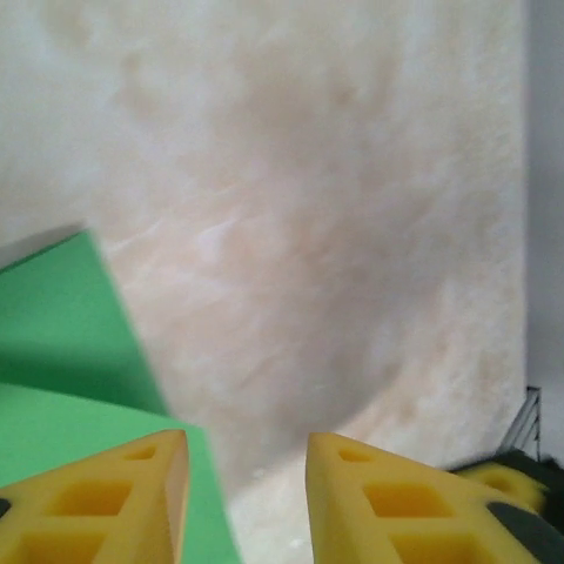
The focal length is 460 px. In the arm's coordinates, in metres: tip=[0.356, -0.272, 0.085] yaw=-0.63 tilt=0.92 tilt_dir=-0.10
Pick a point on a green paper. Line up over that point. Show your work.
Green paper: pixel (41, 323)
Where the gripper would land: (73, 391)
Offset right in the picture ≈ -0.010 m
Offset up in the picture ≈ 0.022 m
Picture right, in the arm's axes = (cos(yaw), sin(yaw)) = (cos(-0.63), sin(-0.63)) = (0.808, -0.589)
Picture up, in the arm's axes = (-sin(yaw), cos(yaw)) = (0.589, 0.808)
Move = offset right · picture right + offset up · picture up = -0.010 · (0.808, -0.589) + 0.022 · (0.589, 0.808) = (0.005, 0.024) m
Goal = tip + move = (0.356, -0.272) + (0.005, 0.024) = (0.361, -0.248) m
Length of the move = √(0.005² + 0.024²) = 0.025 m
Already lined up (within 0.02 m)? 0.025 ≥ 0.02, so no
